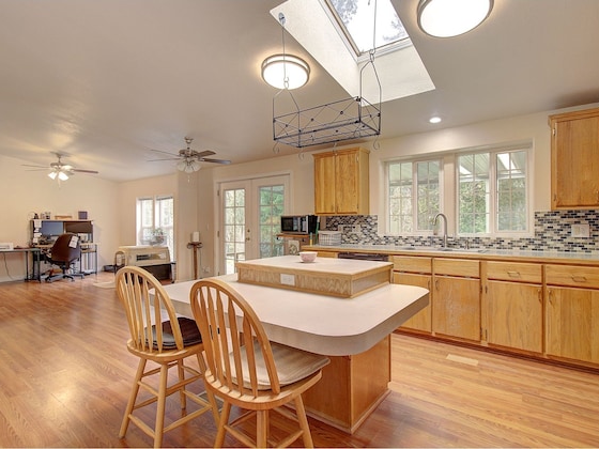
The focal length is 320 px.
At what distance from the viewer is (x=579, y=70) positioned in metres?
2.38

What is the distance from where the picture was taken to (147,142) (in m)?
4.74

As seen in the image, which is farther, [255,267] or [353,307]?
[255,267]

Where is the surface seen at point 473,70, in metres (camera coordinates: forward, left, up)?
(2.45, -1.30, 1.16)

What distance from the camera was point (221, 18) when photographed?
2.16 m

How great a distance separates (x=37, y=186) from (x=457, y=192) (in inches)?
309

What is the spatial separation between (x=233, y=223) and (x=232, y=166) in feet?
3.35

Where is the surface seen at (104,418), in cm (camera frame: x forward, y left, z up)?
(189, 117, -116)

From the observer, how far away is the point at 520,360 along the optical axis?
2.74 metres

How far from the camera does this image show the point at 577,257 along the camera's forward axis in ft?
8.61

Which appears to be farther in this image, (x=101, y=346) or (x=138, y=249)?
(x=138, y=249)

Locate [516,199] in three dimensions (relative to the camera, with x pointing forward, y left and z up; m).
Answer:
(3.33, -2.18, 0.25)

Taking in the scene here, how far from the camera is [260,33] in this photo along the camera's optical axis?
2262mm

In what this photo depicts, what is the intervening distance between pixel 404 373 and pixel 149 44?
319 cm

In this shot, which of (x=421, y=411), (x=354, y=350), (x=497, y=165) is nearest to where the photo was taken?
(x=354, y=350)

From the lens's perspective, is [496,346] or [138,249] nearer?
[496,346]

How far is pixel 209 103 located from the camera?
3.36 m

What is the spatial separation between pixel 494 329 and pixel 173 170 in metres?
5.82

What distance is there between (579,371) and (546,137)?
2000 mm

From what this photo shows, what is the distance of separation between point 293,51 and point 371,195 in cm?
213

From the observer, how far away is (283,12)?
6.96 feet

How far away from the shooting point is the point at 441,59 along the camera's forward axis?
7.71 ft

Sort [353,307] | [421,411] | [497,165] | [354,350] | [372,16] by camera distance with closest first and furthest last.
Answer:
[354,350], [353,307], [421,411], [372,16], [497,165]
